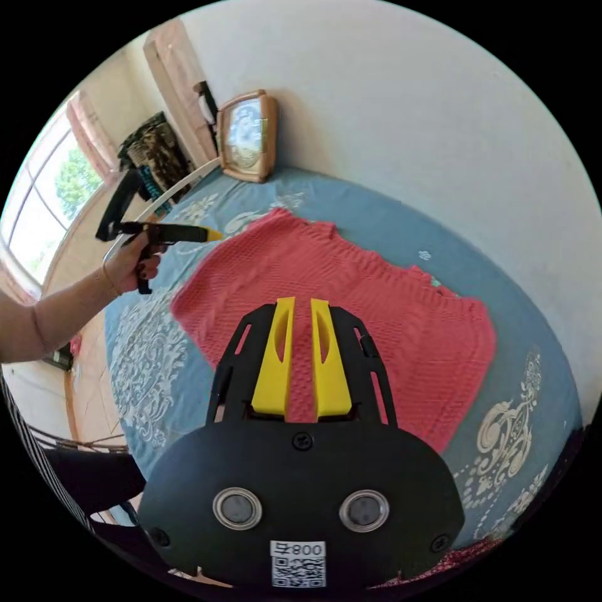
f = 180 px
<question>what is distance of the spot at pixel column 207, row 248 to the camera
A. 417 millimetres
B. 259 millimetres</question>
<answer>A</answer>
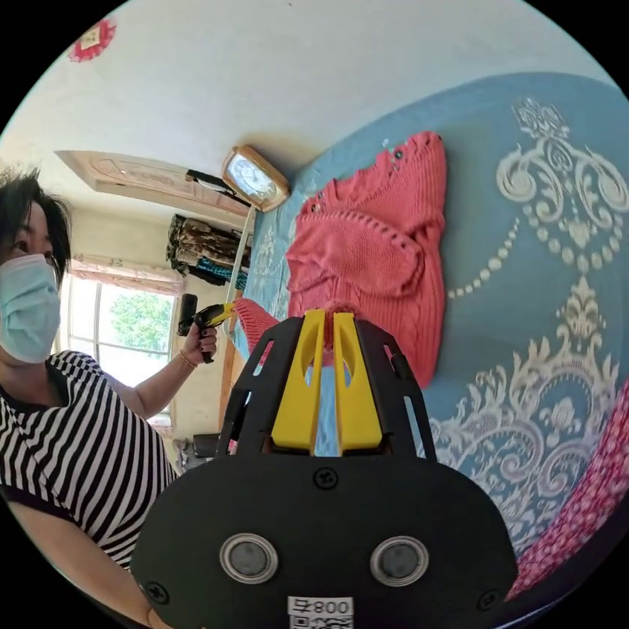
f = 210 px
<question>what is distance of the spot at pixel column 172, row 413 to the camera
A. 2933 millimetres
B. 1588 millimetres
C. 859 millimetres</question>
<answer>A</answer>
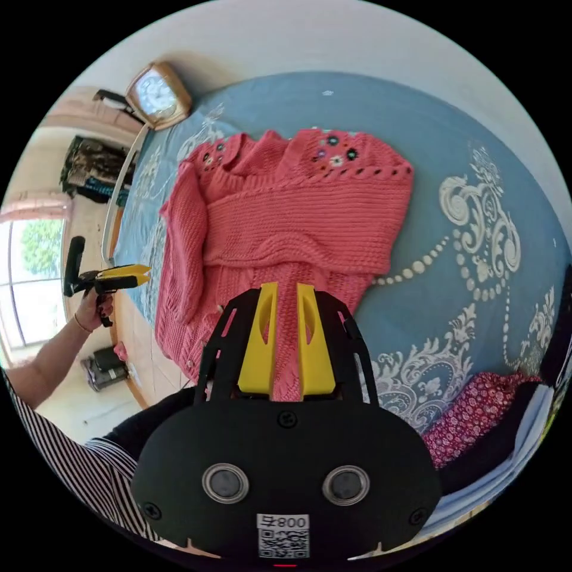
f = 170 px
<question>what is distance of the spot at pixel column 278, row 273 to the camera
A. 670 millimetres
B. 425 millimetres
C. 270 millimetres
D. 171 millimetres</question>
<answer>C</answer>
